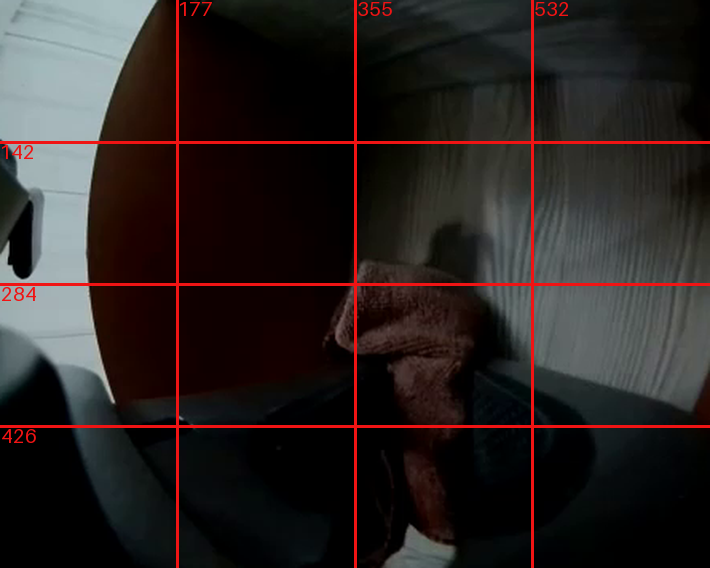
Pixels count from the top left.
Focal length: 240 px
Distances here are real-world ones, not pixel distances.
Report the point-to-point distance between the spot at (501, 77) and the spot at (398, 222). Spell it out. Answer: nine centimetres
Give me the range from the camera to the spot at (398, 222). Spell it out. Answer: thirteen centimetres
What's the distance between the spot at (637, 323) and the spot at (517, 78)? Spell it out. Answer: twelve centimetres
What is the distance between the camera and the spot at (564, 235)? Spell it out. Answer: seven centimetres
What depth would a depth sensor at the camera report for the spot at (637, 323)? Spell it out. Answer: six centimetres
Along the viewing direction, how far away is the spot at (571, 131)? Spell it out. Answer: six centimetres
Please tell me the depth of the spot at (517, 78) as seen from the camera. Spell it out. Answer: seven centimetres
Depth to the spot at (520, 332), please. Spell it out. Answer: nine centimetres
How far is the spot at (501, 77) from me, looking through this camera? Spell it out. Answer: seven centimetres
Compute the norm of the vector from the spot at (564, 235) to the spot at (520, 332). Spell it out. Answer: five centimetres
